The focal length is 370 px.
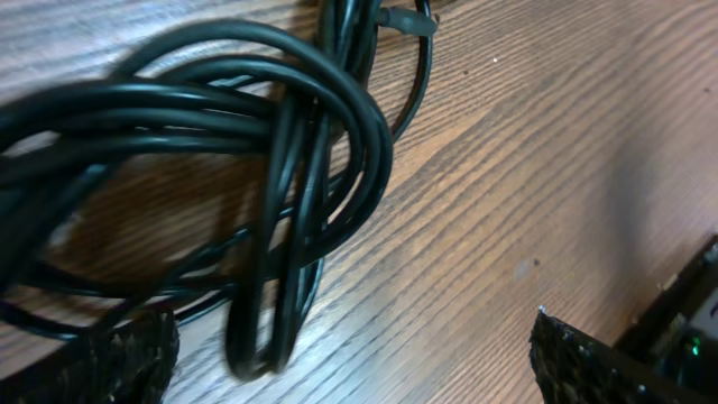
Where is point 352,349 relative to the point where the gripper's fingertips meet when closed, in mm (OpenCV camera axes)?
(-2, 33, 70)

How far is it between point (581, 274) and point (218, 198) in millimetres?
236

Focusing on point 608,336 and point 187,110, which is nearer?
point 187,110

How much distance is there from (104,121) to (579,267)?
0.268m

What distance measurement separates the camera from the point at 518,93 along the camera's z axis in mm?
204

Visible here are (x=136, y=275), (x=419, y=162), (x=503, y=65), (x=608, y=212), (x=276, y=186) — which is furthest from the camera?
(x=608, y=212)

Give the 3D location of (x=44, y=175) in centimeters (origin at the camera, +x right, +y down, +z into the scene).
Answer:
(-7.8, -0.7, 9.0)

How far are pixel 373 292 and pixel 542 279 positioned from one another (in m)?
0.122

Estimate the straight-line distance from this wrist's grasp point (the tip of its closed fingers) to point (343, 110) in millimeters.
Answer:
62

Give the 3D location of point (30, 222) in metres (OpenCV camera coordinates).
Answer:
(-0.083, 0.005, 0.091)

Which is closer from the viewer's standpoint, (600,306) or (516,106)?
(516,106)

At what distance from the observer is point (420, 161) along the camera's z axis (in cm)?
17.5

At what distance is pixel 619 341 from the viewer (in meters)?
0.273

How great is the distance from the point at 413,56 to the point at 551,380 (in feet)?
0.458

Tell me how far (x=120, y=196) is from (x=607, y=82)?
0.936 feet

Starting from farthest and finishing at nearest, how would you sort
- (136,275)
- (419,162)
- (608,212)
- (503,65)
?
(608,212)
(503,65)
(419,162)
(136,275)

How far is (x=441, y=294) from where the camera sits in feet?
0.616

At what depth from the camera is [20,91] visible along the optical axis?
0.349 ft

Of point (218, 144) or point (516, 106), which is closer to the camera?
point (218, 144)

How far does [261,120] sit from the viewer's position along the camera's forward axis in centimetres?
10.7

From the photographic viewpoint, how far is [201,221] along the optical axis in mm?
132

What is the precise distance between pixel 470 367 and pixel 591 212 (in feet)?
0.442

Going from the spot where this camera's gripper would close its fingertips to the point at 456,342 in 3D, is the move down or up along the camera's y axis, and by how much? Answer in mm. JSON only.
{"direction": "down", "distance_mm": 41}

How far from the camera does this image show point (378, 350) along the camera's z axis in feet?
0.566

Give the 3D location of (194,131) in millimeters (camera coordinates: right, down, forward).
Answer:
(-45, -19, 99)

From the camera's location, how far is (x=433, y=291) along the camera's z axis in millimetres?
185

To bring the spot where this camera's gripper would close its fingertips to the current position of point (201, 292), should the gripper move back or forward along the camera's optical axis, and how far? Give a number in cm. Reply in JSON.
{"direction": "forward", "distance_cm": 3.7}
